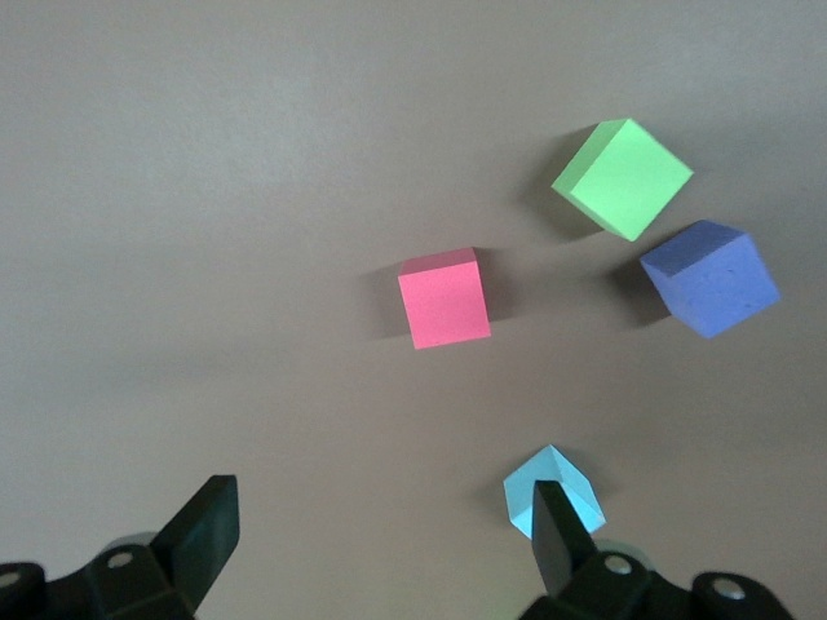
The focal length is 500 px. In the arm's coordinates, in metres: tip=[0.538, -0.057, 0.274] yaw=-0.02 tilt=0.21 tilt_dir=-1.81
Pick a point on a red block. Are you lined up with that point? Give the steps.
Red block: at (443, 299)
Going straight down, the gripper lands at: (417, 312)
Error right in the image ≈ 0.020 m
Error up in the image ≈ 0.010 m
Image right, in the arm's axes = (cos(yaw), sin(yaw)) = (cos(-0.02), sin(-0.02)) = (1.000, -0.020)
Image up, in the arm's axes = (-sin(yaw), cos(yaw)) = (0.020, 1.000)
Move = error right × image right + error up × image up = 0.020 × (1.000, -0.020) + 0.010 × (0.020, 1.000) = (0.020, 0.010) m
Goal = tip + move = (0.538, -0.057) + (0.020, 0.010) = (0.558, -0.047) m
Length of the move = √(0.020² + 0.010²) = 0.022 m
Lined up (within 0.02 m)? 0.022 ≥ 0.02, so no
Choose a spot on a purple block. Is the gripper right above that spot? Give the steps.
Purple block: at (712, 278)
Going straight down, the gripper lands at: (417, 312)
Error right in the image ≈ 0.218 m
Error up in the image ≈ 0.025 m
Image right, in the arm's axes = (cos(yaw), sin(yaw)) = (cos(-0.02), sin(-0.02)) = (1.000, -0.020)
Image up, in the arm's axes = (-sin(yaw), cos(yaw)) = (0.020, 1.000)
Move = error right × image right + error up × image up = 0.218 × (1.000, -0.020) + 0.025 × (0.020, 1.000) = (0.218, 0.021) m
Goal = tip + move = (0.538, -0.057) + (0.218, 0.021) = (0.756, -0.036) m
Length of the move = √(0.218² + 0.021²) = 0.219 m
Lined up (within 0.02 m)? 0.219 ≥ 0.02, so no
